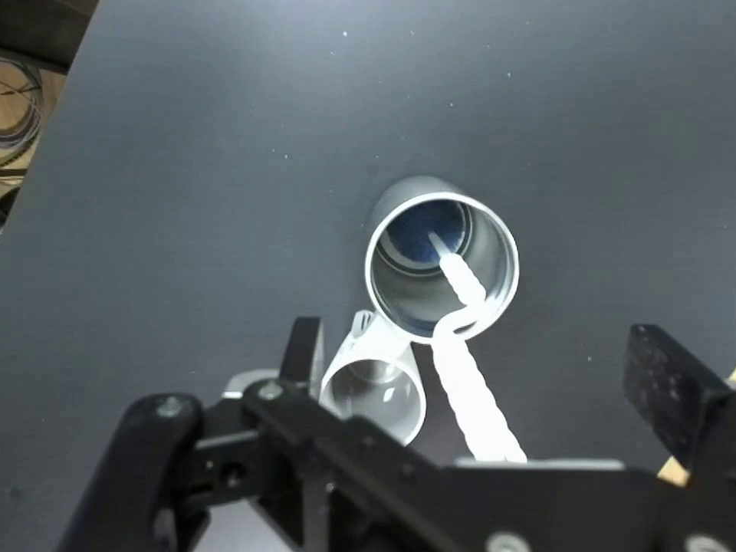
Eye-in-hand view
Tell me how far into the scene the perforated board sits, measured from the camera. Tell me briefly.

I don't see the perforated board anywhere in the frame.

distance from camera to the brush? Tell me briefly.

Its depth is about 0.256 meters.

